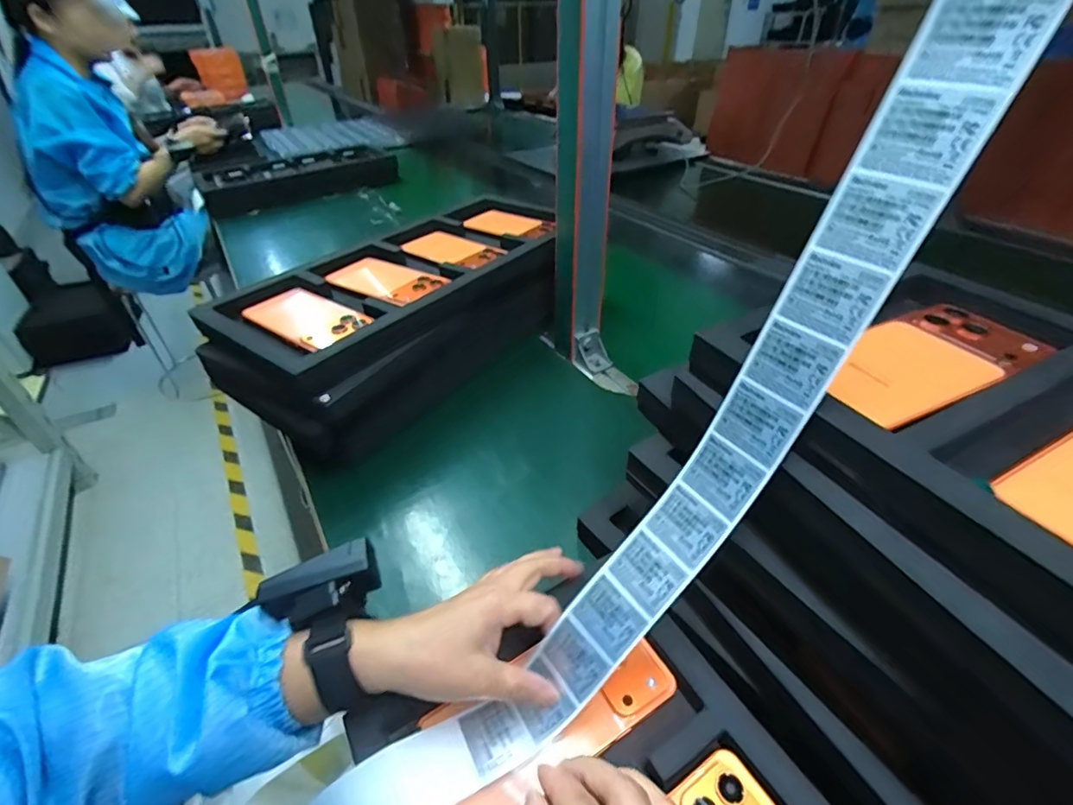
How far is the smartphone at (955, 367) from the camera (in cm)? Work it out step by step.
Opposite edges: (827, 391), (1054, 349)
Physical size across the view ≈ 13.9 cm
Size in the image = √((1054 - 827)² + (391 - 349)²) = 231 px
Focal length ≈ 490 px
Depth = focal length · physical size / size in the image = 490 · 13.9 / 231 = 29.5 cm
